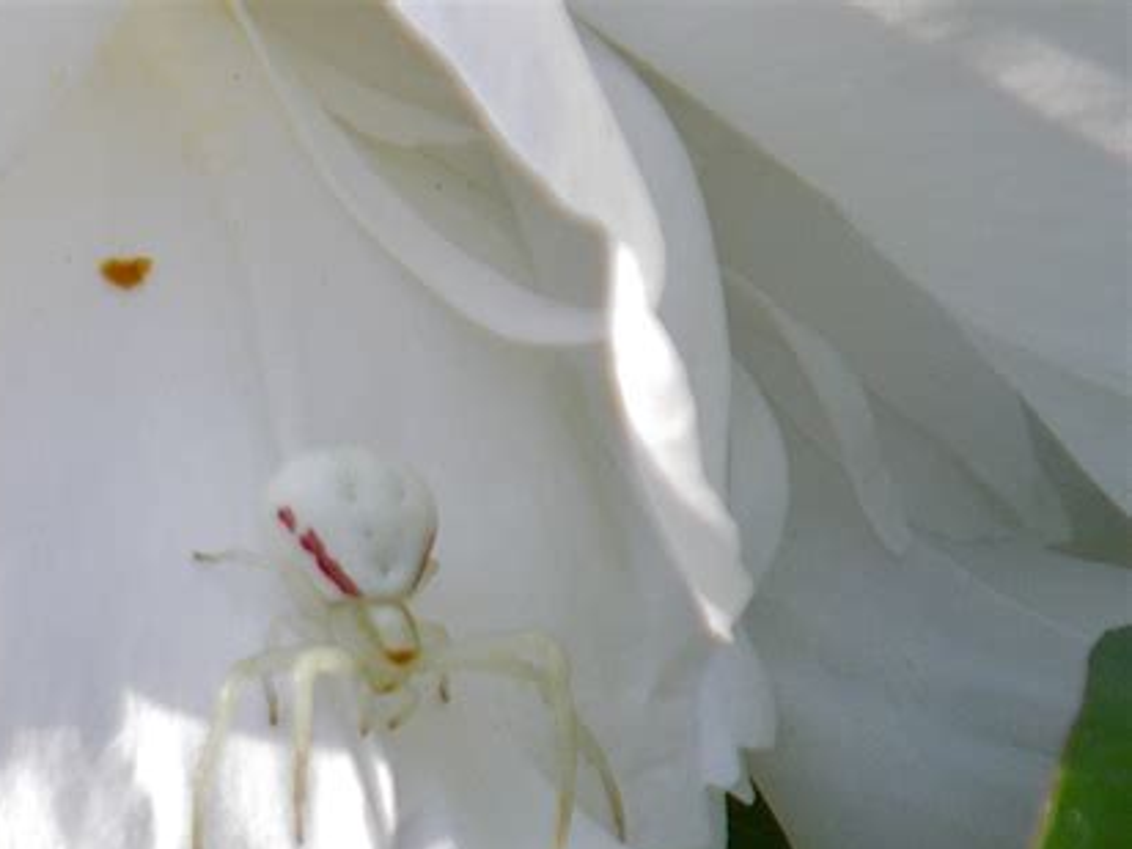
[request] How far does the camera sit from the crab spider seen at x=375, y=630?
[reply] 0.151 metres
